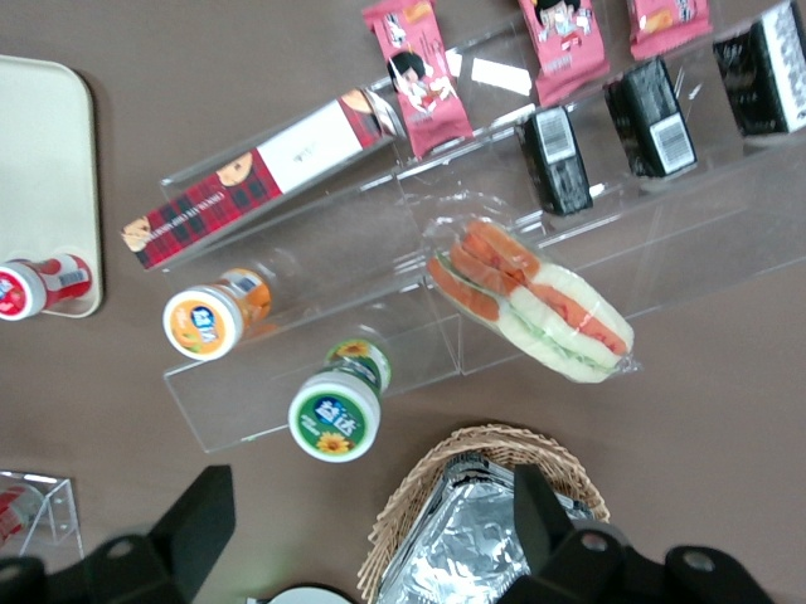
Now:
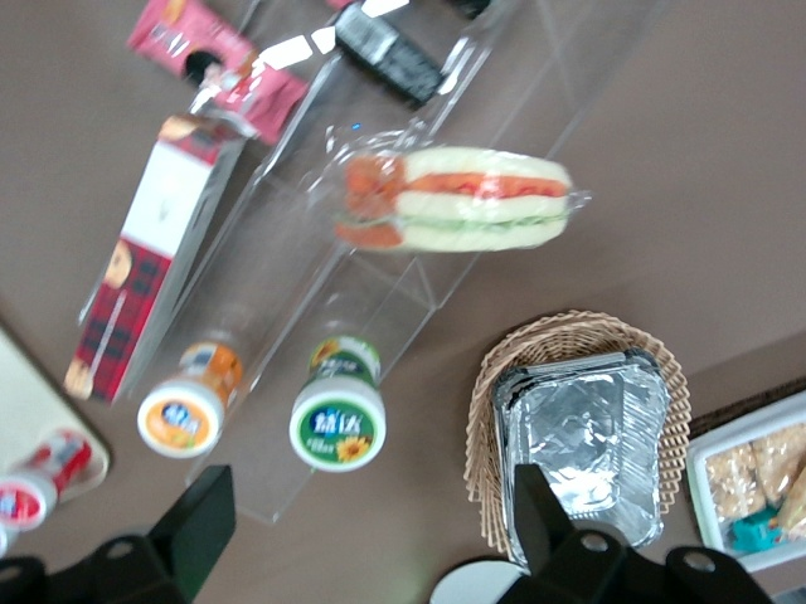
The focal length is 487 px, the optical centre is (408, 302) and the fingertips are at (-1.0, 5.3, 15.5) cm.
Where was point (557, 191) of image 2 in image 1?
[618, 350]
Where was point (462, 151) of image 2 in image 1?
[578, 280]
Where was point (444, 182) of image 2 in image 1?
[552, 296]
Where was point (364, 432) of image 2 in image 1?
[352, 438]
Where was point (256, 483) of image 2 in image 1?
[217, 412]
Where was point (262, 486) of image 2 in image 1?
[220, 418]
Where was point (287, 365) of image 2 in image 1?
[312, 338]
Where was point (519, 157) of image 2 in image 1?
[610, 308]
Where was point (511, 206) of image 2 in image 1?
[581, 342]
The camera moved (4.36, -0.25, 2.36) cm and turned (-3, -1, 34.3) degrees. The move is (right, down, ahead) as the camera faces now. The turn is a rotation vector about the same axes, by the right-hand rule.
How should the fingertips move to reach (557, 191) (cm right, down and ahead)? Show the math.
Same point in image 1: (618, 350)
Lens distortion: small
Without the rotation = (618, 350) rotated by (3, 1, -34.3) degrees = (611, 196)
Shift in x = 611 - 557 = 54 px
Pixels from centre = 611 - 408 = 203 px
Depth = (focal length · move right - pixels from centre · move ahead) / shift = (487 · 4.36 - 203 · 2.36) / 54 = (2123.32 - 479.08) / 54 = 1644.24 / 54 = 30.4 cm
Right of the camera = (x - centre x) · depth / focal length = (557 - 408) · 30.4 / 487 = 9.3 cm
Down from the camera = (y - centre y) · depth / focal length = (191 - 302) · 30.4 / 487 = -6.9 cm
From the fingertips = (right, down, depth) - fingertips = (9.3, -6.9, 30.4) - (-1.0, 5.3, 15.5) = (10.3, -12.2, 14.9) cm
Would closing now pinch that exact spot? no
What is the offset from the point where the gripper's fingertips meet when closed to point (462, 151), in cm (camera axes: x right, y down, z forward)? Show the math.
Same point in image 1: (578, 280)
Lens distortion: small
Without the rotation = (578, 280) rotated by (3, 1, -34.3) degrees = (539, 160)
Shift in x = 539 - 462 = 77 px
Pixels from centre = 539 - 408 = 131 px
Depth = (focal length · move right - pixels from centre · move ahead) / shift = (487 · 4.36 - 131 · 2.36) / 77 = (2123.32 - 309.16) / 77 = 1814.16 / 77 = 23.6 cm
Right of the camera = (x - centre x) · depth / focal length = (462 - 408) · 23.6 / 487 = 2.6 cm
Down from the camera = (y - centre y) · depth / focal length = (151 - 302) · 23.6 / 487 = -7.3 cm
From the fingertips = (right, down, depth) - fingertips = (2.6, -7.3, 23.6) - (-1.0, 5.3, 15.5) = (3.6, -12.6, 8.1) cm
Would closing now pinch that exact spot? no
